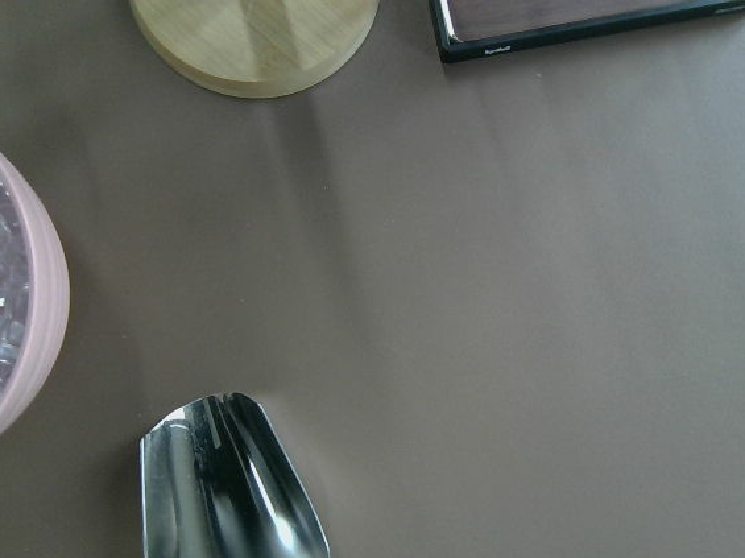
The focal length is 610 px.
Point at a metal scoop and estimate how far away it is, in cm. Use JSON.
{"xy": [235, 544], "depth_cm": 33.0}
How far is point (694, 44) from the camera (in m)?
0.381
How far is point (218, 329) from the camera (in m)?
0.362
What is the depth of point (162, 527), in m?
0.329
